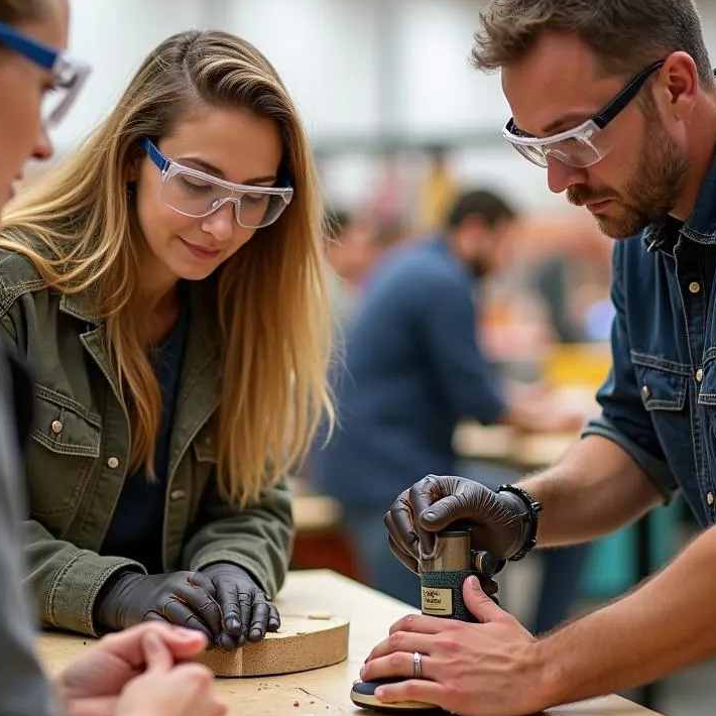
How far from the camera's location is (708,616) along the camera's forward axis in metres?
1.61

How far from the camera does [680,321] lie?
1988mm

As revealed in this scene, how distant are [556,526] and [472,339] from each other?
2.70 m

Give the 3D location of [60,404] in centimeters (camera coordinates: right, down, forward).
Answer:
(-45, 7, 199)

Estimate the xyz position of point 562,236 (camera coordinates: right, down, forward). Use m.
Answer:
(1.38, -0.83, 9.10)

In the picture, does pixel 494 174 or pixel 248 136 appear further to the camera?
pixel 494 174

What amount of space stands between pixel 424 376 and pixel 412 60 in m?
4.63

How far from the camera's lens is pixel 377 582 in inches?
181

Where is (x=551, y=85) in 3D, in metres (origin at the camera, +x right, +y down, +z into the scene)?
(0.26, -0.37, 1.82)

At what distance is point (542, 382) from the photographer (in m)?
7.18

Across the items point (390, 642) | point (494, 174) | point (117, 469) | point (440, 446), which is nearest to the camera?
point (390, 642)

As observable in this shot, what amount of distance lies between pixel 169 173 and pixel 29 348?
1.11ft

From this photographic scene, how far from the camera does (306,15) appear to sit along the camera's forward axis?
9.55 metres

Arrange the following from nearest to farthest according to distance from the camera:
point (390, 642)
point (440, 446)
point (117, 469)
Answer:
point (390, 642) → point (117, 469) → point (440, 446)

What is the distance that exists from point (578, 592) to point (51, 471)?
385cm

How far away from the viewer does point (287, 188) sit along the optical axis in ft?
6.93

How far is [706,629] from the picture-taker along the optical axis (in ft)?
5.30

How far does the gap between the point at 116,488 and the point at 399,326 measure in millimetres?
2796

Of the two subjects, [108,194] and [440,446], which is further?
[440,446]

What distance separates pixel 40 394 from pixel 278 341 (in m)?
0.44

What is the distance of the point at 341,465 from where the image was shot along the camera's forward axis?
4.83 m

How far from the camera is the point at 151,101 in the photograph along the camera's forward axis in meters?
2.08

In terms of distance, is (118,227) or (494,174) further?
(494,174)
